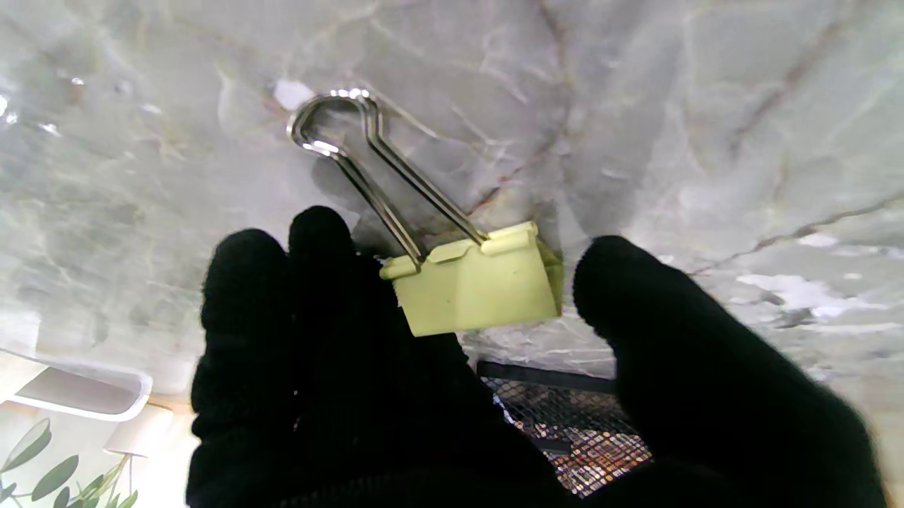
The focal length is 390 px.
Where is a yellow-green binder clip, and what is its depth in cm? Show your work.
Location: (484, 283)
Edges: (355, 89), (503, 324)
Span in pixels = √((503 − 355)² + (324 − 89)²) = 278 px
True span ≈ 6.8 cm
Depth = focal length × true span ÷ span in pixels = 390 × 6.8 ÷ 278 = 9.5 cm
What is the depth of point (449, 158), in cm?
8.8
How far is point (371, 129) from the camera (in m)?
0.083
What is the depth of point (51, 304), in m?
0.221
